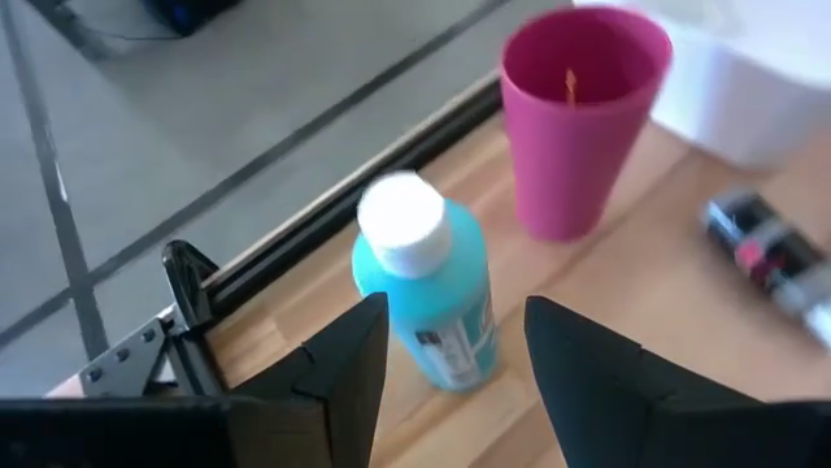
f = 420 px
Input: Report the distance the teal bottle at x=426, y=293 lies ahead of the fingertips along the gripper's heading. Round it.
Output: 3 centimeters.
